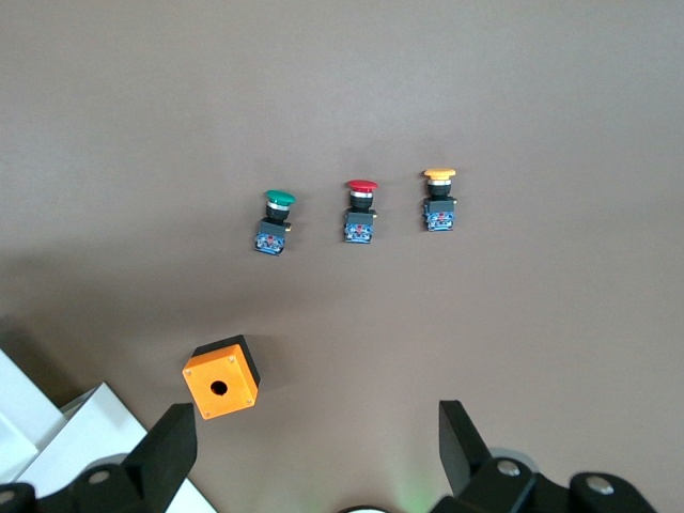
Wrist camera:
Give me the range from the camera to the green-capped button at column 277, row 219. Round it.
Looking through the camera, the green-capped button at column 277, row 219 is about 52 centimeters away.

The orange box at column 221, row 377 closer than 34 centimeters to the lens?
No

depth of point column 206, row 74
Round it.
The camera sees point column 206, row 74 at a depth of 49 centimeters.

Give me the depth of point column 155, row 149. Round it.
Point column 155, row 149 appears at a camera distance of 51 centimeters.

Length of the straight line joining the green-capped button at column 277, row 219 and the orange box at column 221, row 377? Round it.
The distance from the green-capped button at column 277, row 219 to the orange box at column 221, row 377 is 21 centimeters.

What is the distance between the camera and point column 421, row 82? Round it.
The camera sees point column 421, row 82 at a depth of 51 centimeters.

